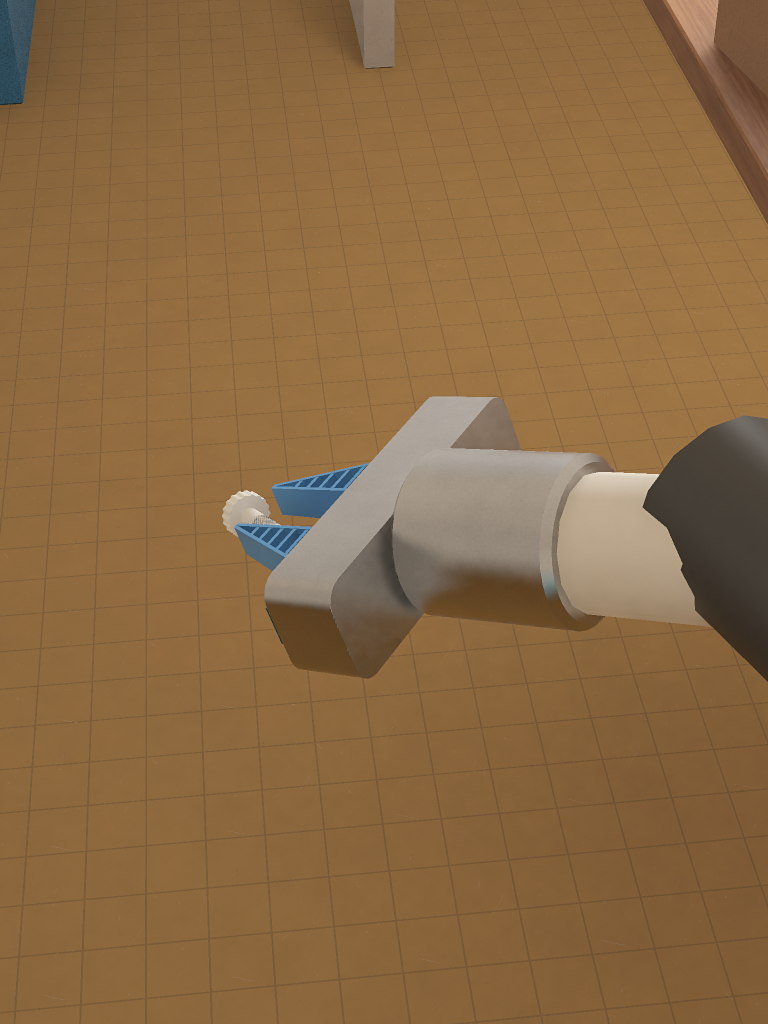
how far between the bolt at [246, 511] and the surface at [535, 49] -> 232 cm
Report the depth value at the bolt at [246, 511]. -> 69 cm
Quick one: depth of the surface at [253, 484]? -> 196 cm
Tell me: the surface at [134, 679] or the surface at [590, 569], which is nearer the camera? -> the surface at [590, 569]
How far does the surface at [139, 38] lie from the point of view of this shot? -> 290 cm
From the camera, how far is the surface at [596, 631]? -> 176 cm
